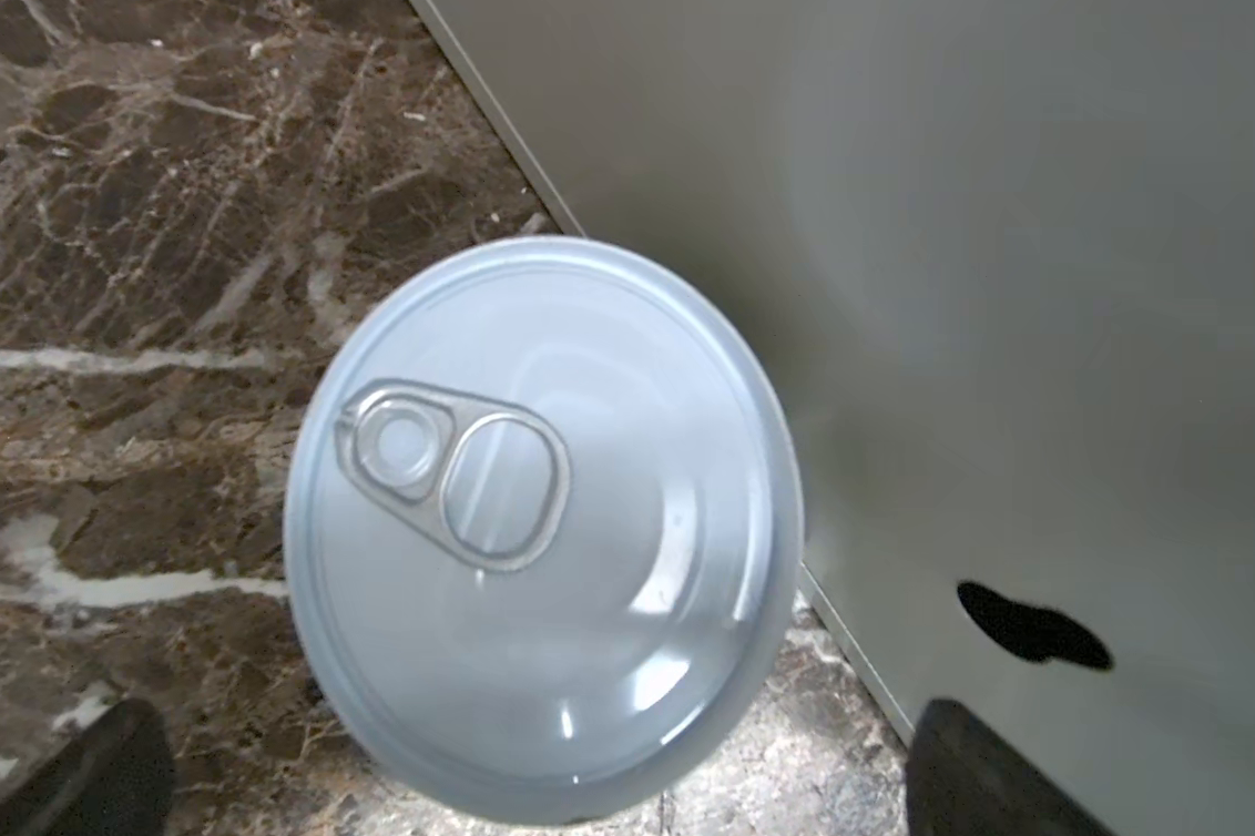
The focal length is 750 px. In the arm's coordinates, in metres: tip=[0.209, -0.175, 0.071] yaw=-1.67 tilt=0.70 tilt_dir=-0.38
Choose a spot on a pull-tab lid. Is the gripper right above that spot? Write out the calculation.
Pull-tab lid: at (544, 513)
Where the gripper would land: (516, 743)
Error right in the image ≈ 0.004 m
Error up in the image ≈ 0.029 m
Image right, in the arm's axes = (cos(yaw), sin(yaw)) = (cos(-1.67), sin(-1.67)) = (-0.099, -0.995)
Image up, in the arm's axes = (-sin(yaw), cos(yaw)) = (0.995, -0.099)
Move = error right × image right + error up × image up = 0.004 × (-0.099, -0.995) + 0.029 × (0.995, -0.099) = (0.028, -0.007) m
Target = tip + move = (0.209, -0.175) + (0.028, -0.007) = (0.237, -0.182) m
Distance to move = √(0.028² + (-0.007)²) = 0.029 m
Lined up (within 0.02 m)? 0.029 ≥ 0.02, so no
